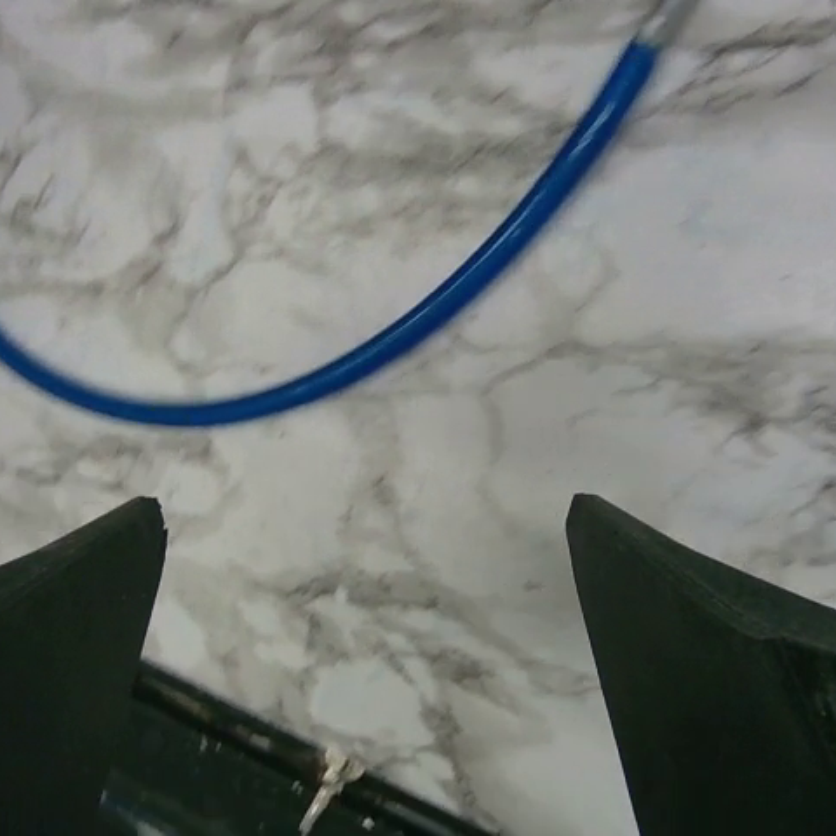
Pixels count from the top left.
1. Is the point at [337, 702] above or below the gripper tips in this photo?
The point at [337, 702] appears below the gripper tips in the photo.
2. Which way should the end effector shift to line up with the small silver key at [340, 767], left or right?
Looks like left.
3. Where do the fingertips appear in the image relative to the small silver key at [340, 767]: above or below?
In the image, the fingertips are above the small silver key at [340, 767].
